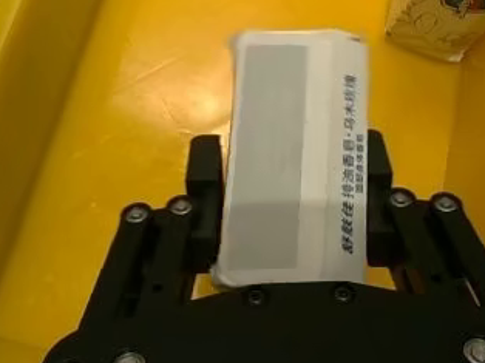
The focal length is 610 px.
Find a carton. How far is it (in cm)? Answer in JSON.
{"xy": [300, 88], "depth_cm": 15.6}
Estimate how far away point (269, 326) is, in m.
0.114
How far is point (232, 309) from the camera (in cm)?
11.9
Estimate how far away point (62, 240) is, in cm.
22.4
